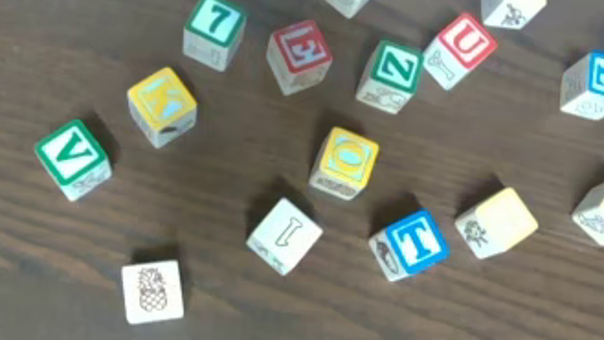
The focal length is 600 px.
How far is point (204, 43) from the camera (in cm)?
36.4
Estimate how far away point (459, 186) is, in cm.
39.0
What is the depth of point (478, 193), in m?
0.390
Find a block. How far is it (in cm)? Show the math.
Position in the image: (70, 155)
Endpoints: (50, 176), (99, 143)
Size in the image = √((99 - 50)² + (176 - 143)²) = 59 px
Physical size ≈ 3.2 cm
Distance from the camera = focal length × physical size / size in the image = 600 × 3.2 / 59 = 32.5 cm
